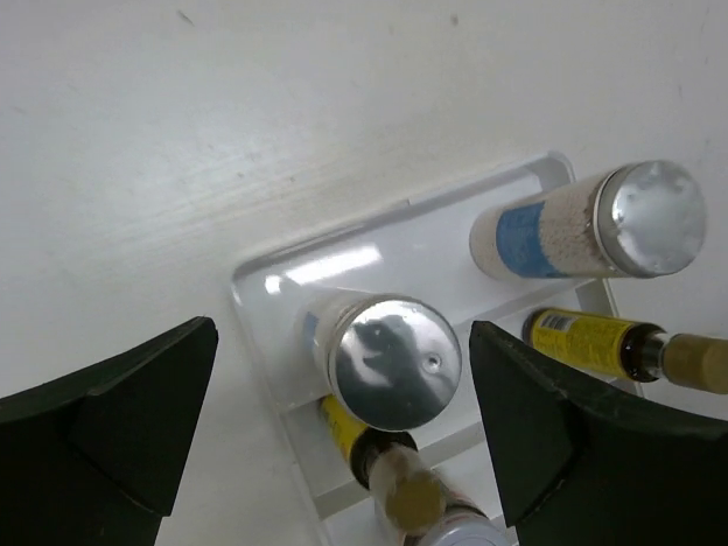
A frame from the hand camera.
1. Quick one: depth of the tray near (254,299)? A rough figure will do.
327 millimeters
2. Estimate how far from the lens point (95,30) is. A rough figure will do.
304 millimeters
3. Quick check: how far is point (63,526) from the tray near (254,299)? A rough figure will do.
254 millimeters
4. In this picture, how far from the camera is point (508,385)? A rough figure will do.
110 millimeters
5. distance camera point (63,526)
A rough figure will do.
76 millimeters
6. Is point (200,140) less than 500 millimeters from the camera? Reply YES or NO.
YES
